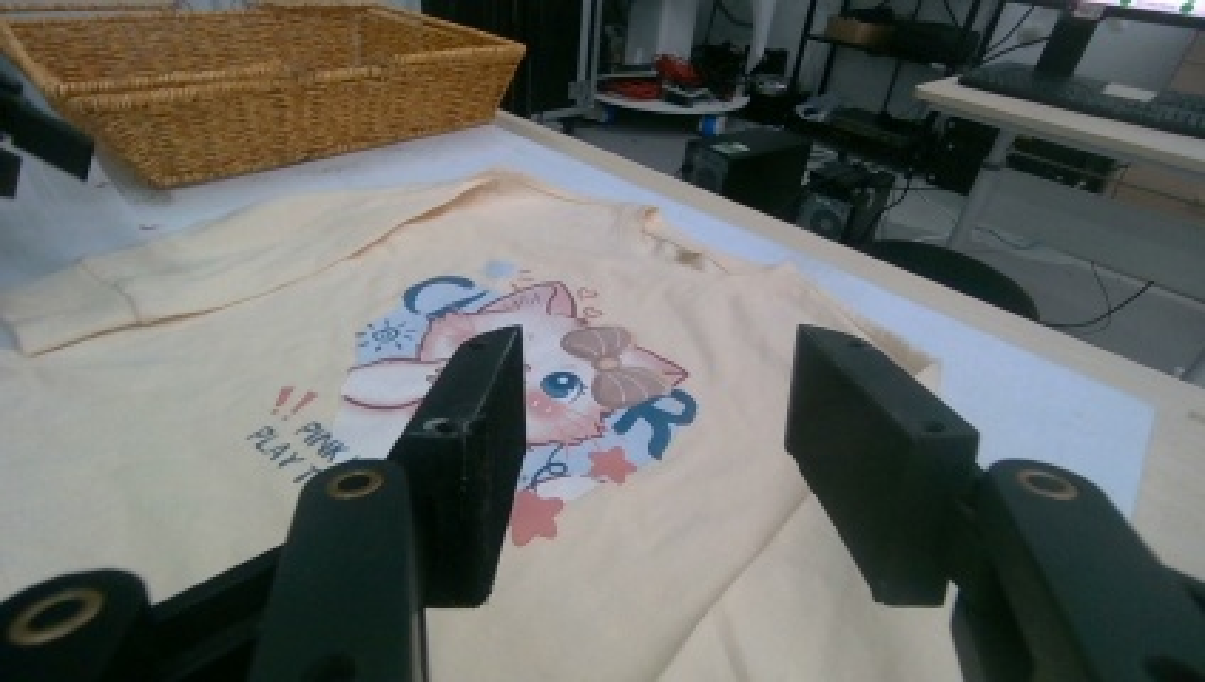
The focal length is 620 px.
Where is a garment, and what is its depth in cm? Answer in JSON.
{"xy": [237, 348], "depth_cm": 33.3}
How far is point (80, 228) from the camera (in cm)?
42.8
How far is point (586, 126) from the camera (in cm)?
280.6
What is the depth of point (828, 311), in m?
0.414
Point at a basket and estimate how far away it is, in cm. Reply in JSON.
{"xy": [237, 92], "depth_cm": 46.7}
